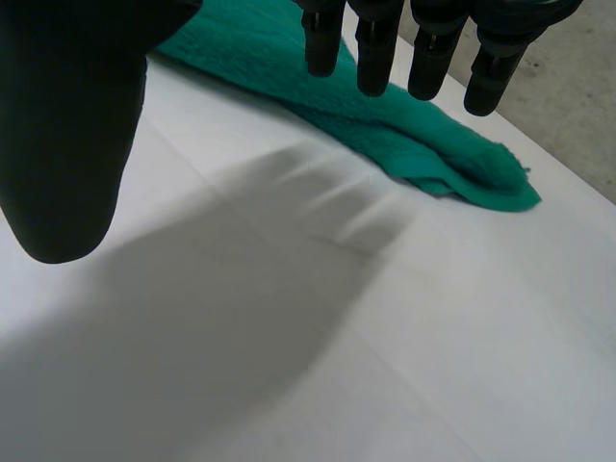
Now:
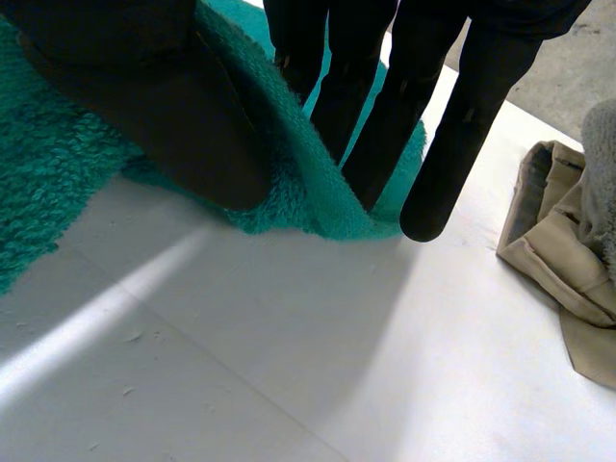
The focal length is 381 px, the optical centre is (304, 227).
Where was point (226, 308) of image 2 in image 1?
[454, 393]
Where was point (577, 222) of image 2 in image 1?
out of view
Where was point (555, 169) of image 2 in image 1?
out of view
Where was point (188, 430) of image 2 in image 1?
out of view
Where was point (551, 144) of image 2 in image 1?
out of view
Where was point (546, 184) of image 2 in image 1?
out of view
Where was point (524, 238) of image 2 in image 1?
out of view
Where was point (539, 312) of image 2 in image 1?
out of view
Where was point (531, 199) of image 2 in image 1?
out of view
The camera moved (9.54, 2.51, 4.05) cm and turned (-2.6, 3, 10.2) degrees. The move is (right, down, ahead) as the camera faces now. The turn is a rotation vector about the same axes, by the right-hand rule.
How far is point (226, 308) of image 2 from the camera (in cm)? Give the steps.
Same point in image 1: (454, 393)
Lens distortion: small
With the camera's turn undone = (454, 393) rotated by (2.6, -3, -10.2) degrees = (454, 344)
Shift in x = 454 − 226 = 228 px
Pixels from centre = 454 − 304 = 150 px
Depth = (focal length × move right − pixels from centre × move ahead) / shift = (381 × 9.54 − 150 × 4.05) / 228 = (3634.74 − 607.5) / 228 = 3027.24 / 228 = 13.3 cm
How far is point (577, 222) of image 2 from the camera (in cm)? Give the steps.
Same point in image 1: out of view, so can't triangulate
Depth ≈ 21.3 cm
